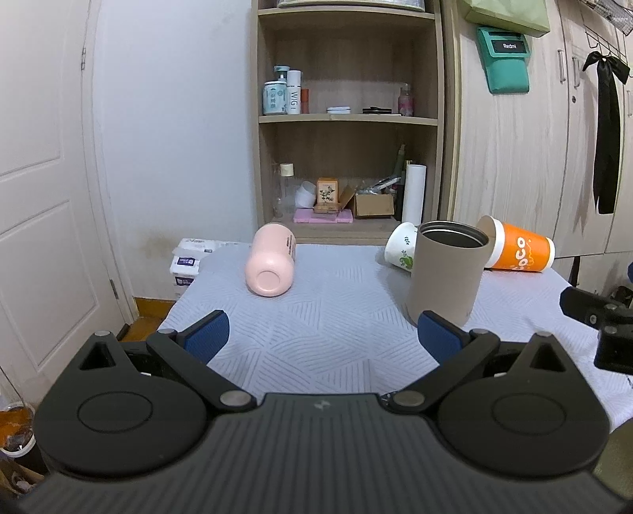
camera-frame move from the pink bottle at (x=269, y=270) to the orange paper cup at (x=522, y=250): 36 cm right, 2 cm up and 4 cm forward
Horizontally in the image, the beige tumbler is, relative to the pink bottle, to the right.
Pushing the orange paper cup to the beige tumbler moves it, in depth from the camera, closer
